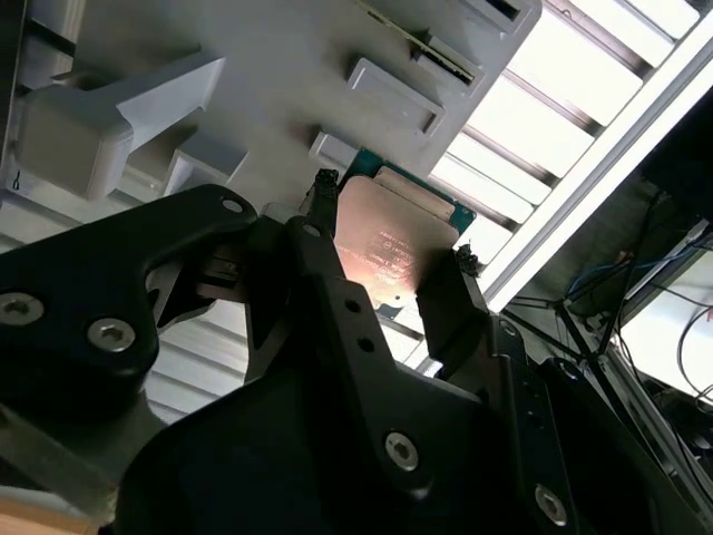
- What is the distance between the camera and the surface at x=135, y=184? (in centimetres)
- 30.4 cm
- In this photo, does the cpu at x=396, y=240 lie less than 30 cm from the point the shot was taken from? Reply YES or NO.
- YES
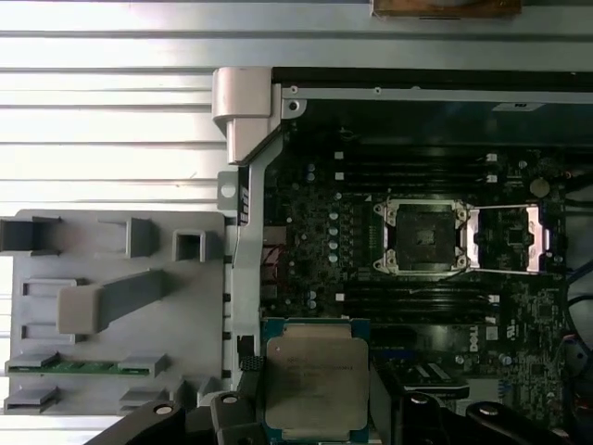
- What is the distance between the camera and the surface at x=546, y=312? (in centimetres)
- 36.3 cm
- In this photo, does the cpu at x=315, y=375 lie less than 7.6 cm from the point the shot was taken from? Reply YES or NO.
- NO
